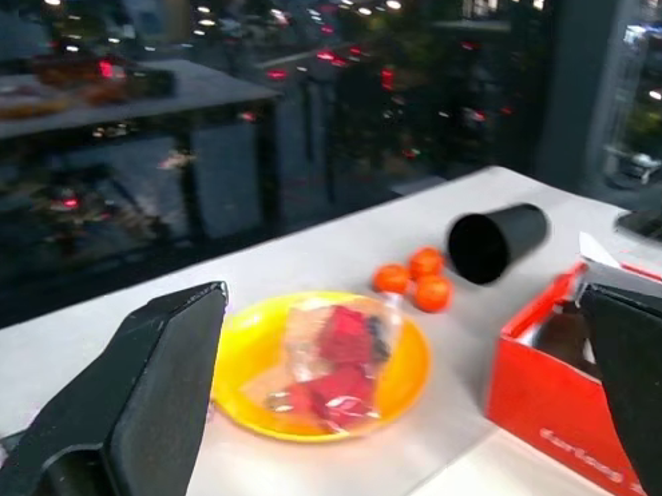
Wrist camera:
[request] what depth is point 46,417 at
(Unit: mm) A rough figure will do. Answer in JSON.
[reply] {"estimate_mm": 65}
[request] What's the camera's distance to point 301,489 in mm? A rough figure will do. Answer in JSON.
[reply] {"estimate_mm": 362}
[request] Verify: point 559,193 has smaller depth from the camera than point 613,321. Answer in JSON.
[reply] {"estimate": false}
[request] How far back from the lens is point 566,428 in mm? A rough figure will do. Answer in JSON.
[reply] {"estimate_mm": 357}
[request] Point 111,372 vs point 466,439: is the first one farther from the camera? Answer in JSON.
[reply] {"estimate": false}
